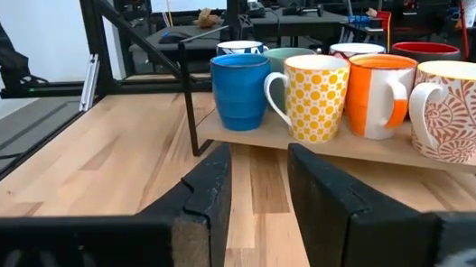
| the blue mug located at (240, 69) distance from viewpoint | 0.39 metres |
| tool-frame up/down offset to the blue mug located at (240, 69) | 0.04 metres down |
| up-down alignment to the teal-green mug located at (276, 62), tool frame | 0.04 metres down |
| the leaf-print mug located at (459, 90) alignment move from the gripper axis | 0.22 metres to the right; 0.04 metres down |
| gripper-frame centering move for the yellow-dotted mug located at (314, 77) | 0.08 metres to the right; 0.04 metres down |
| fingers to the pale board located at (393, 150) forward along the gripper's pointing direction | 0.24 metres |
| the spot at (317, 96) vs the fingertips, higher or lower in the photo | higher |
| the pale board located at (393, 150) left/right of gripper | right |
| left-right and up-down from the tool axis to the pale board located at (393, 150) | 0.19 metres to the right; 0.13 metres down |
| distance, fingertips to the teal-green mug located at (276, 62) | 0.36 metres |
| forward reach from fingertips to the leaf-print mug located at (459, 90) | 0.19 metres |
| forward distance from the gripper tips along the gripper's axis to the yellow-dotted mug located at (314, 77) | 0.25 metres |
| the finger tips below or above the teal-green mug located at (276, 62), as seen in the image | below |
